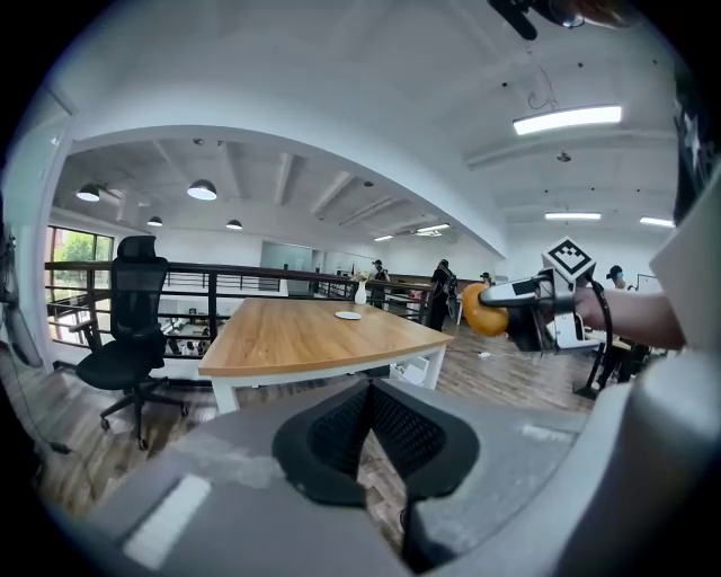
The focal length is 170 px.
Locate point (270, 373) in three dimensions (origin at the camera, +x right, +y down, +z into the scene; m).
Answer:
(-0.237, 0.214, 0.383)

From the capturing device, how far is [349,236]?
253.85 inches

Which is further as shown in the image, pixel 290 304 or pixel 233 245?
pixel 233 245

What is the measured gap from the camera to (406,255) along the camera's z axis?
6207 millimetres

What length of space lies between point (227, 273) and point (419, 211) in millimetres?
5152

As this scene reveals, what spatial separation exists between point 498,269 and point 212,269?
6007 millimetres

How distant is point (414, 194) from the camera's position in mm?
1945

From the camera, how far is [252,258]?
5410mm

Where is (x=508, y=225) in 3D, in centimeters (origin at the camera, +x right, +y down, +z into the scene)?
(432.2, -193.0, 394.1)

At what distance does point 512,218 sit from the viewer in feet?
12.14

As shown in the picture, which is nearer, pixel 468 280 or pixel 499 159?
pixel 499 159

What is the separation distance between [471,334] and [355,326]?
12.563 feet

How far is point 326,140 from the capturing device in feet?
4.30

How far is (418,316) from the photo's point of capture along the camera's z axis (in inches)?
97.76

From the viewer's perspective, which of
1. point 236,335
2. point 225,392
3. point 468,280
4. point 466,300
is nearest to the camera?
point 466,300

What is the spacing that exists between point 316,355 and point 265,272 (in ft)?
3.54

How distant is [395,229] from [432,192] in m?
3.77

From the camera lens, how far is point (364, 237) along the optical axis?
6602 millimetres

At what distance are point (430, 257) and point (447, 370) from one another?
4.48 metres

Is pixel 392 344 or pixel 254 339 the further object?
pixel 392 344

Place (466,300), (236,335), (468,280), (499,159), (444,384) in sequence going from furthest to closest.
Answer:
(468,280) → (499,159) → (444,384) → (236,335) → (466,300)

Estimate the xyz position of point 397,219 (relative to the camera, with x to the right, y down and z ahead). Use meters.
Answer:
(1.189, -2.483, 5.549)

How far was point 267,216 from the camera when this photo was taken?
5.37 m
